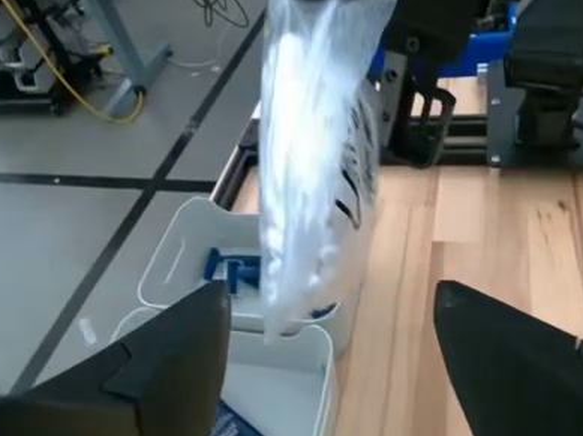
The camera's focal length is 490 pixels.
Input: Is the blue razor at (233, 265) placed to the left of the hand?
Options: No | Yes
Output: Yes
Input: If we moved the white bin at (176, 253) instead of the camera, which way sideways would it need to go to be horizontally centred in the photo?
Options: right | left
Output: right
